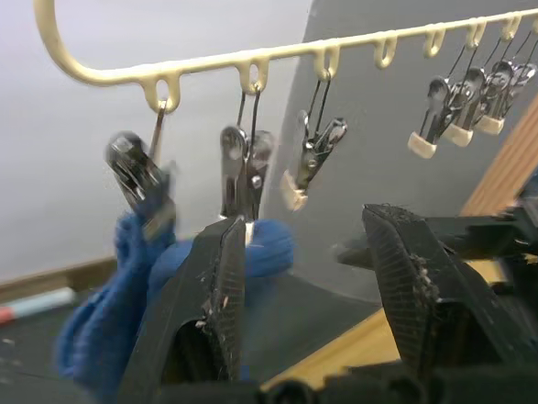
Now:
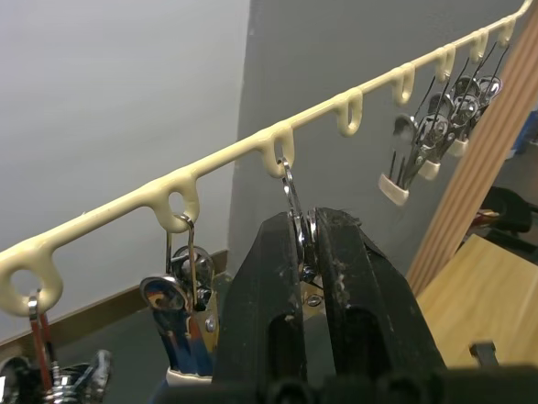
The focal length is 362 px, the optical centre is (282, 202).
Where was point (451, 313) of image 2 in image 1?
hidden
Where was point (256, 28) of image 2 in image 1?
[317, 11]
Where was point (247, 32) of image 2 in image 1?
[307, 14]
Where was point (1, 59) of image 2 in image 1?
[86, 16]
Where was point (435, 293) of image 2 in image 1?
hidden
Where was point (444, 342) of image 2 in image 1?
hidden
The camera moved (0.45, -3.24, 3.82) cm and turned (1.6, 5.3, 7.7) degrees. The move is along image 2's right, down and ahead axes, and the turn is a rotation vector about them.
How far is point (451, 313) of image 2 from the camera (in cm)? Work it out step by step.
Same point in image 1: hidden, so can't triangulate
Depth ≈ 39.1 cm
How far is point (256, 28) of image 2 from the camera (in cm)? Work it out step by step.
Same point in image 1: (317, 11)
Lens distortion: small
Without the rotation = (317, 11) rotated by (-1.6, -5.3, -7.7) degrees = (258, 23)
Disparity in y = 23 - 28 = -5 px, too small to triangulate
Depth ≈ 85.7 cm
